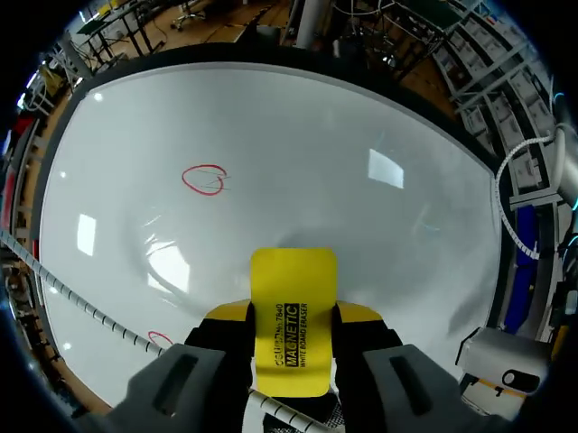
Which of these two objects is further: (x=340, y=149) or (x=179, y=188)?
(x=340, y=149)

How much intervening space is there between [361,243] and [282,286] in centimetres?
9.4

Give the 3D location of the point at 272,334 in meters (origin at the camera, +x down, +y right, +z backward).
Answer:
(0.060, -0.011, -0.087)

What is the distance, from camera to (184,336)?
0.129m

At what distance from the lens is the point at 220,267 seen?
142mm

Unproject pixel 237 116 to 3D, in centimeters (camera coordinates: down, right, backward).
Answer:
(-10.0, -5.3, -15.8)

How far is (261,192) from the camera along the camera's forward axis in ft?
0.501

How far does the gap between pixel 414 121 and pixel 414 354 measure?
0.847 feet

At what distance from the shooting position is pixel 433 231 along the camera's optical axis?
0.174m

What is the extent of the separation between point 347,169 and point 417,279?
138 millimetres

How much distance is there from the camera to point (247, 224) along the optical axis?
5.85 inches

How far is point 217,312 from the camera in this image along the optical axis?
0.080 meters

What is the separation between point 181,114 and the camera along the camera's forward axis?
0.493 feet

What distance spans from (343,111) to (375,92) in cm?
7.0

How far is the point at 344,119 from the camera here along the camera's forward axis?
0.564 ft

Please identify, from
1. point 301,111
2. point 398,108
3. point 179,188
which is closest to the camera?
point 179,188

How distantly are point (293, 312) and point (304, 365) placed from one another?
0.035m

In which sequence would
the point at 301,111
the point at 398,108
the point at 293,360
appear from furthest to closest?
the point at 398,108 → the point at 301,111 → the point at 293,360

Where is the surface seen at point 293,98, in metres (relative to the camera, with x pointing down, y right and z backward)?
(-0.126, -0.001, -0.167)

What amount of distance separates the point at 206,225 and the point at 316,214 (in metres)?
0.091

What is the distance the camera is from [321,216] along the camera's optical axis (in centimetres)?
15.7

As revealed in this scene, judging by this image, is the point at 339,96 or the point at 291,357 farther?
the point at 339,96

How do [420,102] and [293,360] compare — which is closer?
[293,360]
